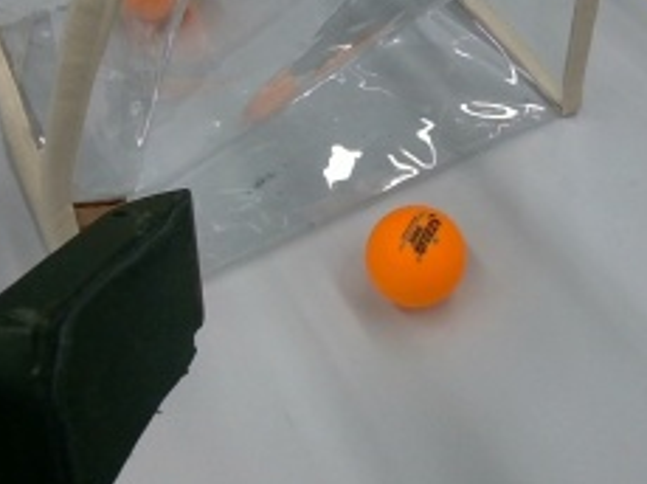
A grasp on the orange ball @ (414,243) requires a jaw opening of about 1.5 inches.
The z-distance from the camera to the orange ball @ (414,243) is 8.9 inches.
